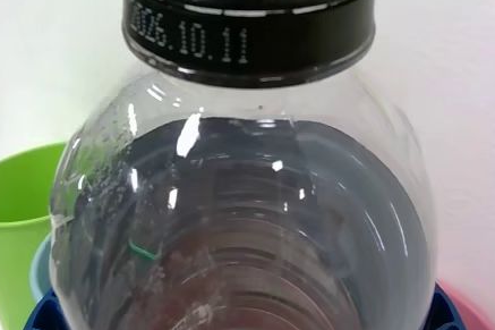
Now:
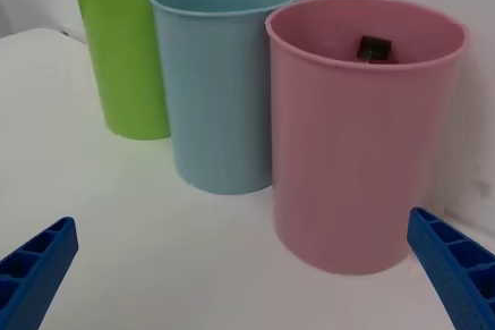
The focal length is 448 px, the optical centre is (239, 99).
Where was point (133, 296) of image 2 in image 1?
out of view
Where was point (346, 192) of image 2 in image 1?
out of view
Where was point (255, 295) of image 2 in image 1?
out of view
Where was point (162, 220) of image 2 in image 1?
out of view
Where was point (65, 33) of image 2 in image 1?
hidden
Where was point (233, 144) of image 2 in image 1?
out of view
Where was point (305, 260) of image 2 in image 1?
out of view
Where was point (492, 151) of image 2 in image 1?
out of view
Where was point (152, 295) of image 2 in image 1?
out of view
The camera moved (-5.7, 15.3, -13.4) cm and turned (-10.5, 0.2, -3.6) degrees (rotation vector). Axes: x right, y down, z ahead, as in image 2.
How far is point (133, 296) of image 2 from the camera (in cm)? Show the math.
Same point in image 1: out of view, so can't triangulate
Depth by eye ≈ 40.4 cm
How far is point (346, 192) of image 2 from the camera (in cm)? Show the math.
Same point in image 1: out of view, so can't triangulate
Depth by eye ≈ 37.1 cm
